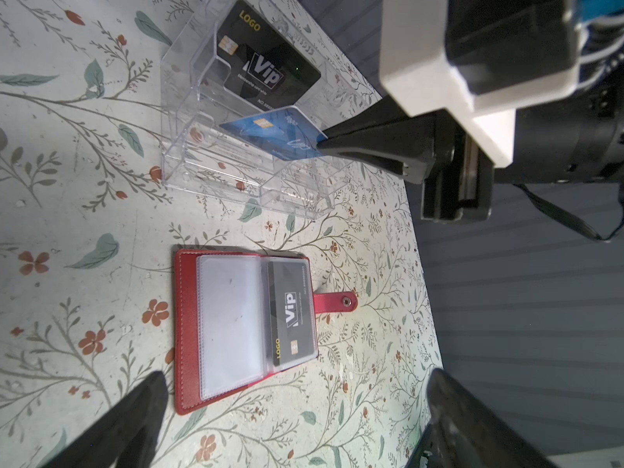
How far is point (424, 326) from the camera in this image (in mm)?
606

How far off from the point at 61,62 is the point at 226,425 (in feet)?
0.841

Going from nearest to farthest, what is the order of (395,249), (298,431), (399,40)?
(399,40) → (298,431) → (395,249)

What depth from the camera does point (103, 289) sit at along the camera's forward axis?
14.9 centimetres

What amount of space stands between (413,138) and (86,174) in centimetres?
19.4

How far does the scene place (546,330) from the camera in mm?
597

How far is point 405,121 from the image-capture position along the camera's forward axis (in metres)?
0.145

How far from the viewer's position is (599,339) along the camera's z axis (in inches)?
21.68

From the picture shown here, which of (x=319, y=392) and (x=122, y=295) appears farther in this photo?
(x=319, y=392)

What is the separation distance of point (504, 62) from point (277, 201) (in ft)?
0.774

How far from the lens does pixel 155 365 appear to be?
0.540 feet

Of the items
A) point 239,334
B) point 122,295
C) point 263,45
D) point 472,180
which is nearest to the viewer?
point 472,180

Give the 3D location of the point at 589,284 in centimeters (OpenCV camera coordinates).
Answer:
(55.5, 9.4, 56.2)

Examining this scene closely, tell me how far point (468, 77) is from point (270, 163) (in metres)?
0.235

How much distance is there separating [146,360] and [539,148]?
246 millimetres

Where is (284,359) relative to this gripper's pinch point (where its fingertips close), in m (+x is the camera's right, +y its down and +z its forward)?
(-0.019, 0.056, 0.141)

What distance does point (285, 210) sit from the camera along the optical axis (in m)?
0.301

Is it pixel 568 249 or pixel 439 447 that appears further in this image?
pixel 568 249

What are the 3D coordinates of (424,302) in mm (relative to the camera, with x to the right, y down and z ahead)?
(268, 155, 650)

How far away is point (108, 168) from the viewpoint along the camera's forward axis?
164 millimetres

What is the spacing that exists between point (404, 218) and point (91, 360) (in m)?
0.637

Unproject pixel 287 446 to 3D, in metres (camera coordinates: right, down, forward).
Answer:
(-0.023, 0.180, 0.237)

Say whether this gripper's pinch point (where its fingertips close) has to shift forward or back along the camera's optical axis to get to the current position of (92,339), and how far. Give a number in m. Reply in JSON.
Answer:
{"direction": "forward", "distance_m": 0.046}

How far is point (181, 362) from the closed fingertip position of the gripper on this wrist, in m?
0.117

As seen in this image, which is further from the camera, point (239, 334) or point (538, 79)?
point (239, 334)

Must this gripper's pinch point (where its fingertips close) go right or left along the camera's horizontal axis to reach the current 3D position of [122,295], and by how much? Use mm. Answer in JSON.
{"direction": "left", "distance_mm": 113}

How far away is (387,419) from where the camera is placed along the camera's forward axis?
392mm
